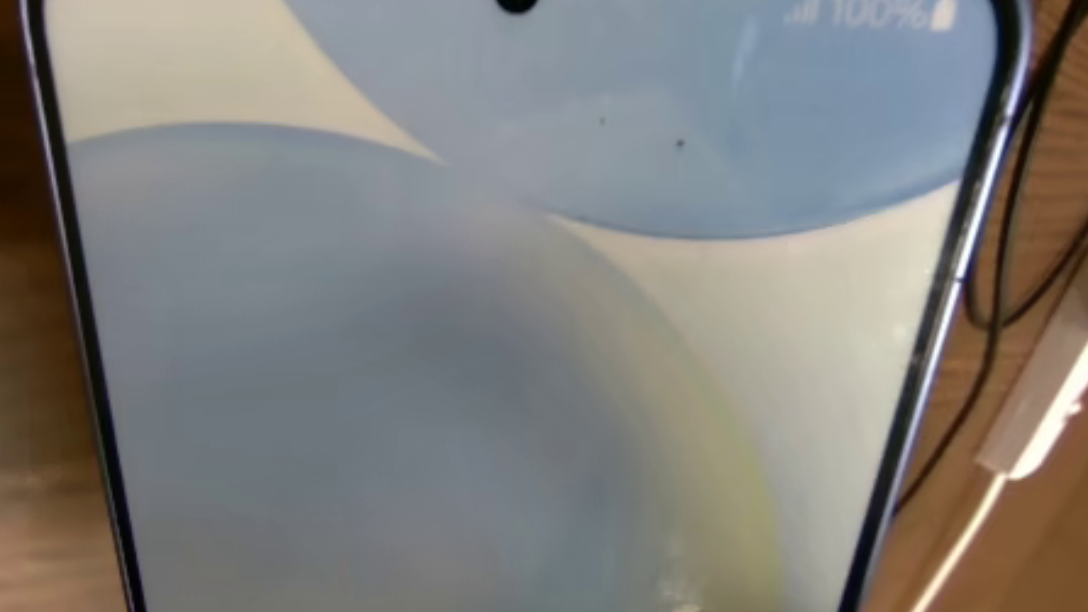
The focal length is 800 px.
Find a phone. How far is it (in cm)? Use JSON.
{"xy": [520, 227], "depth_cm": 6.6}
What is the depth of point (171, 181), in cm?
6.5
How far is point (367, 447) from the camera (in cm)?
7.4
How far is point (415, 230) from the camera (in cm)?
6.6
